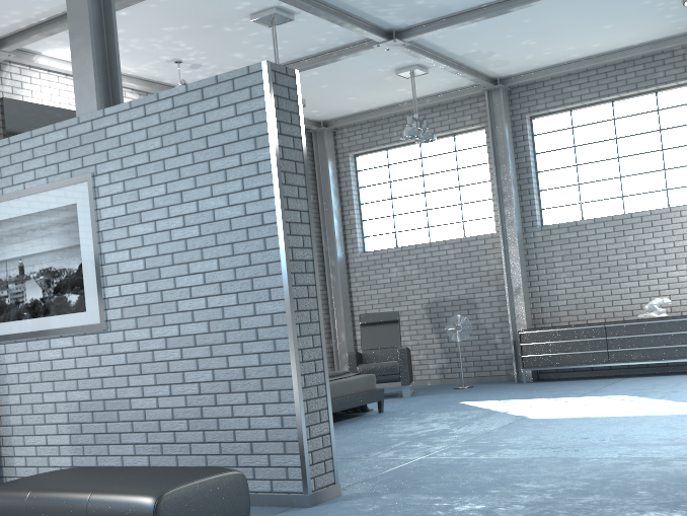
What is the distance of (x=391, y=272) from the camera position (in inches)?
513

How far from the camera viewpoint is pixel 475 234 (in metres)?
12.5

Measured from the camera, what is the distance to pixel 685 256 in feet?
35.5

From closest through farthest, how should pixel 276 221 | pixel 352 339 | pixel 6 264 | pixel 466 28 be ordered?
pixel 276 221 → pixel 6 264 → pixel 466 28 → pixel 352 339

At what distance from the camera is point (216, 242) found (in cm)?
529

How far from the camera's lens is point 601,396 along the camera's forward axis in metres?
8.95

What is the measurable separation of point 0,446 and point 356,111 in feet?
25.9

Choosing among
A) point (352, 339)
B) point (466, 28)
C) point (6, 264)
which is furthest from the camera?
point (352, 339)

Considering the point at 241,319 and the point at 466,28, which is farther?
the point at 466,28

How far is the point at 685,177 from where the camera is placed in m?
11.0

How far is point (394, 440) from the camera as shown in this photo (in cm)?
728

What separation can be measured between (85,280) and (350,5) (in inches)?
164

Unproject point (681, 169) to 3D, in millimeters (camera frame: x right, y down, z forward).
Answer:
(4169, -1086, 11049)

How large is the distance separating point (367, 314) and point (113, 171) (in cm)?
657

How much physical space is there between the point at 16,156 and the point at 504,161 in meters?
7.14

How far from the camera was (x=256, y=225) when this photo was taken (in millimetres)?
5125

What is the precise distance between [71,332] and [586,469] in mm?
3376

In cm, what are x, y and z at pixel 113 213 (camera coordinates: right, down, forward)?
(-145, -28, 575)

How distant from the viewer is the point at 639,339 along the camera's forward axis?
1059 cm

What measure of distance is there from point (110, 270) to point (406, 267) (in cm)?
754

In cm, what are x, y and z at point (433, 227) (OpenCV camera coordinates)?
(129, -43, 1290)

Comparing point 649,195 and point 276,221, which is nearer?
point 276,221

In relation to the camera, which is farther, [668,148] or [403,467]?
[668,148]
